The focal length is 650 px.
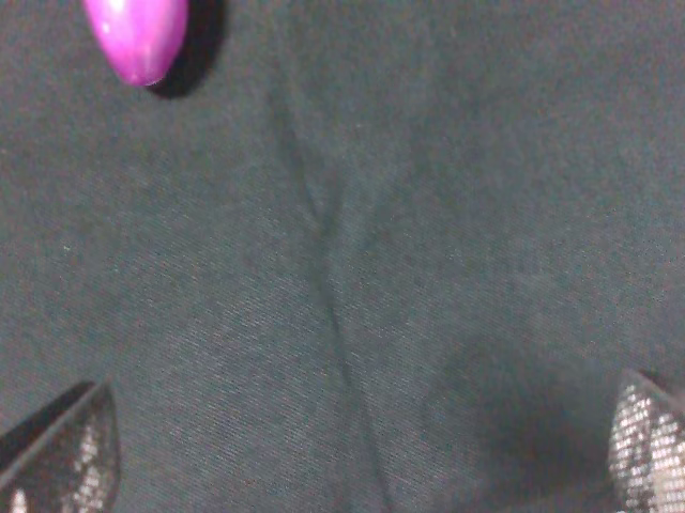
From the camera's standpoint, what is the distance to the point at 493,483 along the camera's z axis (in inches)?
13.50

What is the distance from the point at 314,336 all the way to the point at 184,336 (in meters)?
0.07

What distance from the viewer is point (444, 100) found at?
1.175 ft

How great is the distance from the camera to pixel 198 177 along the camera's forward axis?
0.34 m

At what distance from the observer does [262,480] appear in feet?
1.10

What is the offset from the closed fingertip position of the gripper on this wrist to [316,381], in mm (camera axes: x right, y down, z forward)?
(-17, 35, 220)

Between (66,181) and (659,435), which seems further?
(66,181)

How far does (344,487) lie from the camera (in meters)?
0.34

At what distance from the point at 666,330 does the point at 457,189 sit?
0.456 feet

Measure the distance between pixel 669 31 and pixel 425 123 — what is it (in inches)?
6.03

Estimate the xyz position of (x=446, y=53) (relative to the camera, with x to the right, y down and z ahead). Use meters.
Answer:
(0.056, -0.112, 0.360)

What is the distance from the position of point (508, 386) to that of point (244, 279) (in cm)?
15.1

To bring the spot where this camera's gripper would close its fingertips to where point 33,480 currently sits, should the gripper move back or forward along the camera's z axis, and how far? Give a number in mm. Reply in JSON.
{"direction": "back", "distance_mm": 22}

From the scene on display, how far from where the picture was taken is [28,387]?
0.32 m

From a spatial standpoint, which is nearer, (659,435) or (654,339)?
(659,435)

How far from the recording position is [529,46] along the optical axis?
14.37 inches

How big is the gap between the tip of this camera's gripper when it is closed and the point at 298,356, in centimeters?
22.3

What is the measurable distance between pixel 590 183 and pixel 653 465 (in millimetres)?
277

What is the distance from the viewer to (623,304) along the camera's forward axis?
360 millimetres

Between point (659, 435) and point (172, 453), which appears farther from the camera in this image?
point (172, 453)

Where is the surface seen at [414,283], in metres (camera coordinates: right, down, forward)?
(0.037, 0.014, 0.347)

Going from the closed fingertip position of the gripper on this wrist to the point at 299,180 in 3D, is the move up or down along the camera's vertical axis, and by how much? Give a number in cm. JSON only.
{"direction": "up", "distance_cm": 7.1}

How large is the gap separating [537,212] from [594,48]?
0.10 metres

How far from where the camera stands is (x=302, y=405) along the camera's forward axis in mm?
339

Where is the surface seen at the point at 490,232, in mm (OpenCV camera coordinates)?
(79, -14, 355)
